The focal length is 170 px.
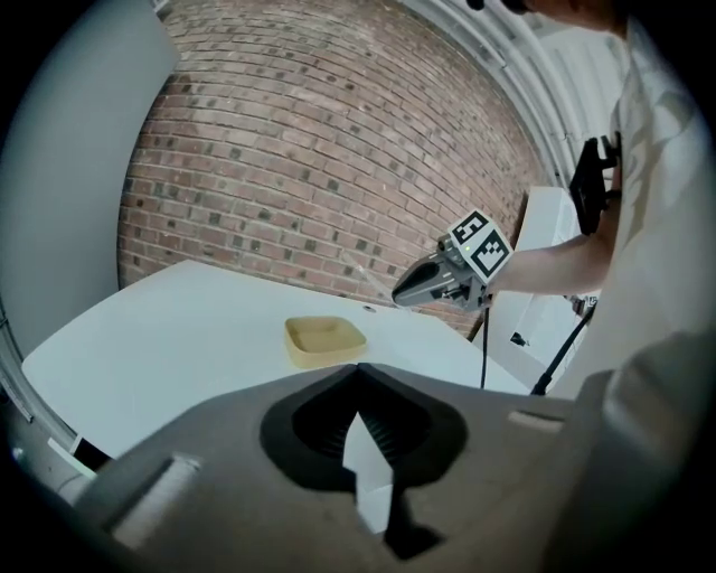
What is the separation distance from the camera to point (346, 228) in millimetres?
637

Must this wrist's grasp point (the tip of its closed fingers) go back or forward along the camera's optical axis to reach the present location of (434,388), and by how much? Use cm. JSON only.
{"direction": "back", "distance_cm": 4.0}

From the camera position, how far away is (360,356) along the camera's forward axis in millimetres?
381

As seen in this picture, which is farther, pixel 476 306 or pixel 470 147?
pixel 470 147

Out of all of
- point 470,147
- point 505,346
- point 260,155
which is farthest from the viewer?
point 505,346

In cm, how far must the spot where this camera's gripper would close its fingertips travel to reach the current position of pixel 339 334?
32.2

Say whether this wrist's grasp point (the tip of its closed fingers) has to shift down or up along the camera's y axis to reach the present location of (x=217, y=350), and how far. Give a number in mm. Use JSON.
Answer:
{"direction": "down", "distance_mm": 63}

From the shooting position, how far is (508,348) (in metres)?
0.910

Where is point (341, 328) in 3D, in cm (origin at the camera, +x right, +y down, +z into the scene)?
(-4.4, 11.2, 42.1)

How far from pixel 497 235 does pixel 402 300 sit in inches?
6.62

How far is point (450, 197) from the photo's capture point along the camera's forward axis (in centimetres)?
73.6

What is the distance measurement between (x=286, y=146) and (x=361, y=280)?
0.598 meters

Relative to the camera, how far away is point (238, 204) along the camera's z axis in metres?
0.482

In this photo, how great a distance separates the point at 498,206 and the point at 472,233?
3.653ft

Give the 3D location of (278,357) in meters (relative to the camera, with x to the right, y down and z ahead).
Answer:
(-0.154, 0.138, 0.288)

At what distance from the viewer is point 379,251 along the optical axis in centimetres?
71.7

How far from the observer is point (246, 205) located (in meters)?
0.492

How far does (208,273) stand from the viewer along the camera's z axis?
0.454 metres

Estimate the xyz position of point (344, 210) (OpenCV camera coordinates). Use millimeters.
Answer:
(-58, -281, 610)

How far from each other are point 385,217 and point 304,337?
21.87 inches

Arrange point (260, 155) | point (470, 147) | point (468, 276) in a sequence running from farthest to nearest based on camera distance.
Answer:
point (470, 147) → point (260, 155) → point (468, 276)

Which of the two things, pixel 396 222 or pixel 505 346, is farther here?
pixel 505 346

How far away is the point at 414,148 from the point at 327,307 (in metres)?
0.760

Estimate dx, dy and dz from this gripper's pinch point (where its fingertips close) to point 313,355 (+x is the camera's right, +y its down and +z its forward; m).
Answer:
(-0.089, 0.073, 0.175)

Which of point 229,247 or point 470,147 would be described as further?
point 470,147

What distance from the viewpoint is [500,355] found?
0.948 m

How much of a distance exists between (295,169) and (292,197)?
0.332ft
